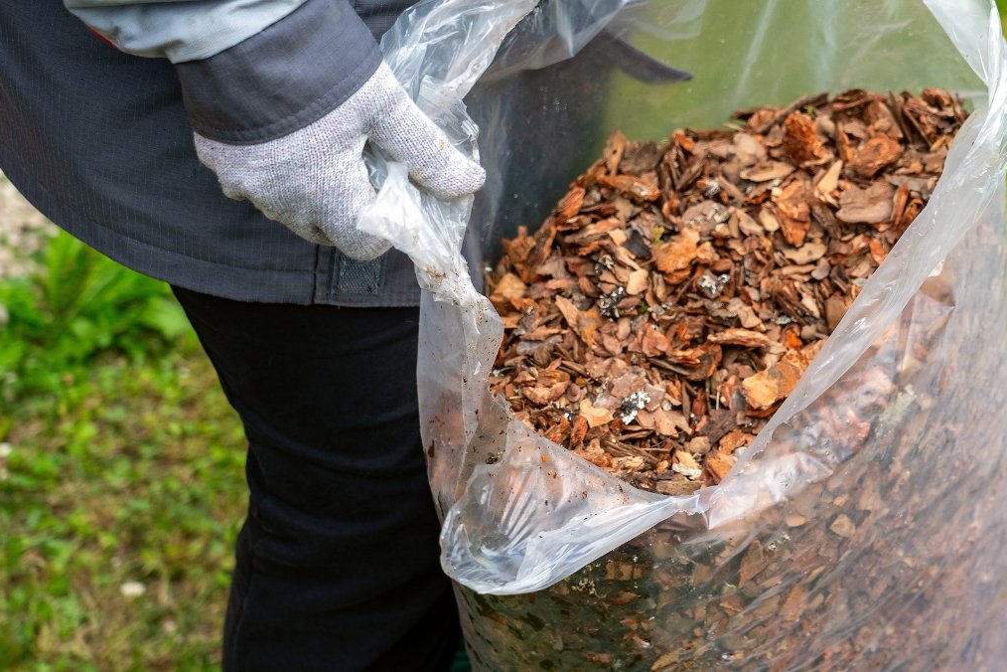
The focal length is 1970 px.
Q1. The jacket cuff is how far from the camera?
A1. 1.067 metres

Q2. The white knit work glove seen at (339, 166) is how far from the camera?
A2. 1.103 metres

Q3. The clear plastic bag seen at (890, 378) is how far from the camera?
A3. 1.175 metres

